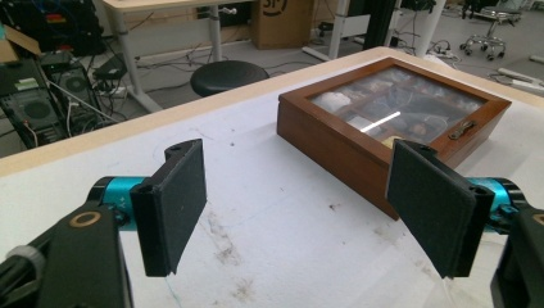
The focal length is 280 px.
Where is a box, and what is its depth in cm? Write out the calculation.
Position in the image: (280, 27)
Endpoints: (252, 24), (311, 24)
Size in the image = 311 − 252 = 59 px
Actual size ≈ 55.7 cm
Distance from the camera = focal length × actual size ÷ size in the image = 280 × 55.7 ÷ 59 = 264.3 cm
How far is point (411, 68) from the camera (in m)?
0.46
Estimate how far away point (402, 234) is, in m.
0.27
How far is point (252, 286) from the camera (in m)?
0.22
